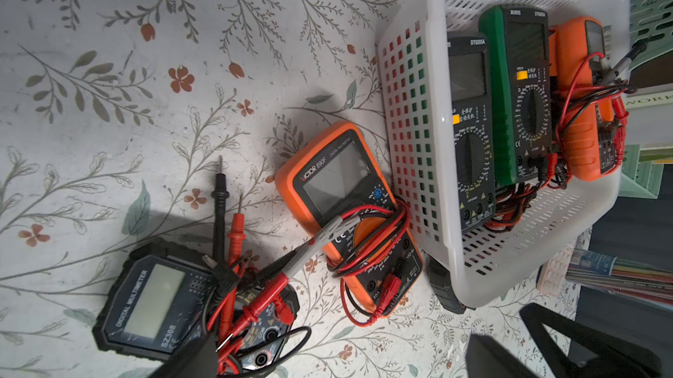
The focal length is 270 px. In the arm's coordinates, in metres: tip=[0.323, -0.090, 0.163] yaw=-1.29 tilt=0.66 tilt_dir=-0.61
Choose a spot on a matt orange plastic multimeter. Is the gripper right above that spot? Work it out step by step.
Matt orange plastic multimeter: at (344, 191)
Spot straight below the gripper: (245, 252)
Offset right in the picture ~ 0.071 m
Offset up in the picture ~ 0.047 m
Picture right, in the arm's axes = (cos(yaw), sin(yaw)) = (cos(-1.29), sin(-1.29)) = (0.277, -0.961)
Picture up, in the arm's axes = (-sin(yaw), cos(yaw)) = (0.961, 0.277)
Move = offset right * picture right + offset up * picture up = 0.071 * (0.277, -0.961) + 0.047 * (0.961, 0.277) = (0.065, -0.055) m
New position = tip + move = (0.323, -0.090) + (0.065, -0.055) = (0.388, -0.145) m
Distance to move = sqrt(0.065**2 + (-0.055)**2) = 0.085 m
Lined up (within 0.02 m)? 0.085 >= 0.02, so no
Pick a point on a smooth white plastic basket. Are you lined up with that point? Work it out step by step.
Smooth white plastic basket: at (410, 125)
Spot straight below the gripper: (245, 252)
Offset right in the picture ~ 0.127 m
Offset up in the picture ~ 0.099 m
Picture right, in the arm's axes = (cos(yaw), sin(yaw)) = (cos(-1.29), sin(-1.29)) = (0.277, -0.961)
Picture up, in the arm's axes = (-sin(yaw), cos(yaw)) = (0.961, 0.277)
Move = offset right * picture right + offset up * picture up = 0.127 * (0.277, -0.961) + 0.099 * (0.961, 0.277) = (0.130, -0.095) m
New position = tip + move = (0.323, -0.090) + (0.130, -0.095) = (0.453, -0.185) m
Distance to move = sqrt(0.130**2 + (-0.095)**2) = 0.161 m
Lined up (within 0.02 m)? 0.161 >= 0.02, so no
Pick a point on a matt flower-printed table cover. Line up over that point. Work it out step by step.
Matt flower-printed table cover: at (78, 133)
Spot straight below the gripper: (245, 252)
Offset right in the picture ~ -0.096 m
Offset up in the picture ~ 0.084 m
Picture right, in the arm's axes = (cos(yaw), sin(yaw)) = (cos(-1.29), sin(-1.29)) = (0.277, -0.961)
Picture up, in the arm's axes = (-sin(yaw), cos(yaw)) = (0.961, 0.277)
Move = offset right * picture right + offset up * picture up = -0.096 * (0.277, -0.961) + 0.084 * (0.961, 0.277) = (0.054, 0.116) m
New position = tip + move = (0.323, -0.090) + (0.054, 0.116) = (0.377, 0.026) m
Distance to move = sqrt(0.054**2 + 0.116**2) = 0.128 m
Lined up already (within 0.02 m)? 0.128 >= 0.02, so no
